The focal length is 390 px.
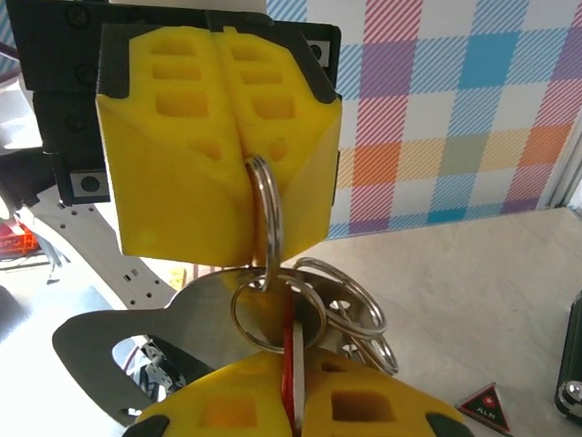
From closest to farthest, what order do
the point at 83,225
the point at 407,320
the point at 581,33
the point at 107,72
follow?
the point at 107,72, the point at 83,225, the point at 407,320, the point at 581,33

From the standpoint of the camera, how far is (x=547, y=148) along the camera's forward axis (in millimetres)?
792

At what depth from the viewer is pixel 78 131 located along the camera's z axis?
124 millimetres

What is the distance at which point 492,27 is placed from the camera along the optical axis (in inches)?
24.41

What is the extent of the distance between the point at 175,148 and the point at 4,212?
43.0 cm

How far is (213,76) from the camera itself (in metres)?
0.09

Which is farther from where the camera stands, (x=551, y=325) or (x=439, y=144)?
(x=439, y=144)

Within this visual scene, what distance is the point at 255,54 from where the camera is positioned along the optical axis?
98 mm

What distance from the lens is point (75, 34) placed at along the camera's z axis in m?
0.11

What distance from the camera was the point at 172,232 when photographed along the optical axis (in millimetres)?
74

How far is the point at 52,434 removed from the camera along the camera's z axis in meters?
0.48

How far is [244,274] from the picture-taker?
73 millimetres

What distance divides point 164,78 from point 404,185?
0.75 m

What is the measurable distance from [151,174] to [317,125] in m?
0.03

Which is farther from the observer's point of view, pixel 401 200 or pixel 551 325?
pixel 401 200

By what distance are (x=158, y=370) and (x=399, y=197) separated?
1.864 feet

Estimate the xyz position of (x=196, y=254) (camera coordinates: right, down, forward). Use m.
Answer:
(-0.018, 0.007, 0.073)

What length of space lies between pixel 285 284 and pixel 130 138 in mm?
40

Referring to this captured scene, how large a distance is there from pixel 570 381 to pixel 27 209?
2.078 ft

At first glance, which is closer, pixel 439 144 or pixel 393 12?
pixel 393 12

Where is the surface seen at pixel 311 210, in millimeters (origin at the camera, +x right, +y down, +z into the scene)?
(4, -2, 79)

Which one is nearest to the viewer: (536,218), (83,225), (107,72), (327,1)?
(107,72)

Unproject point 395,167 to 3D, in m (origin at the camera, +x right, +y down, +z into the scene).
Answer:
(0.201, -0.097, 0.754)
